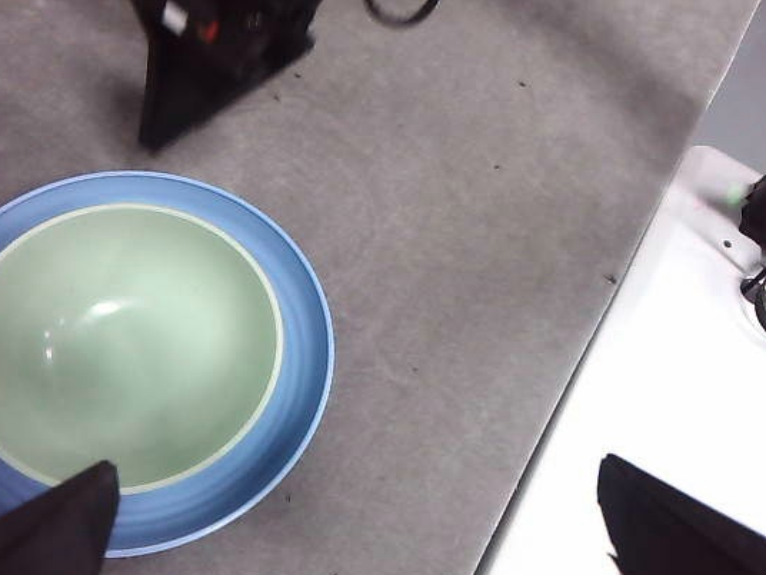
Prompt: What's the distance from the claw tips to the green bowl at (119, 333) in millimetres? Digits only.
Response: 261

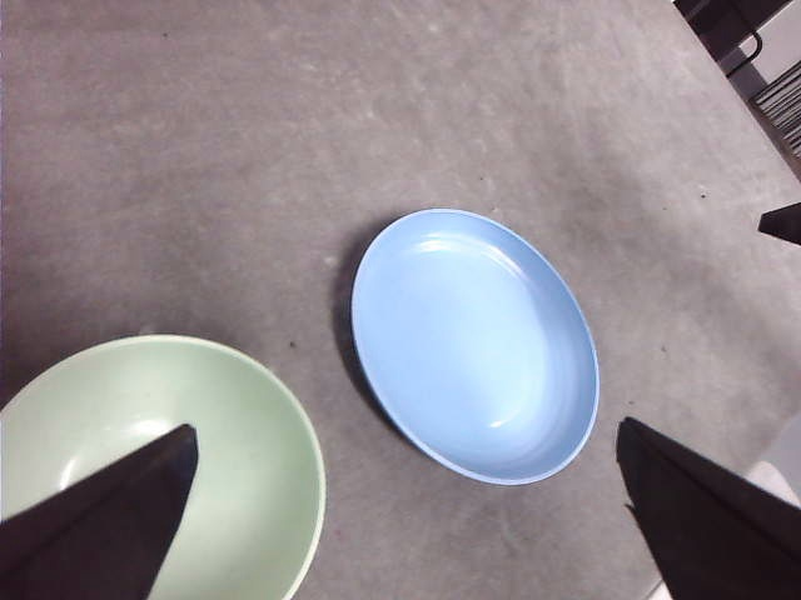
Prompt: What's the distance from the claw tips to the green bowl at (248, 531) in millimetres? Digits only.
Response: 193

